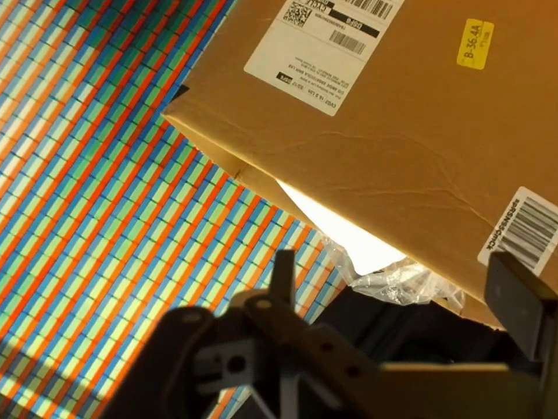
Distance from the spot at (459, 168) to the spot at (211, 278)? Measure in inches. 45.1 inches.
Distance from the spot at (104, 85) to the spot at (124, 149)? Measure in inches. 7.1 inches.
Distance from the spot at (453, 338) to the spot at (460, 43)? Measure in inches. 18.4 inches.
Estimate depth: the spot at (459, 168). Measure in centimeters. 36.2 centimeters.
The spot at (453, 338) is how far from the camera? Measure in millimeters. 658 millimeters.
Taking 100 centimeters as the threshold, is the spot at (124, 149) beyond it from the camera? Yep.
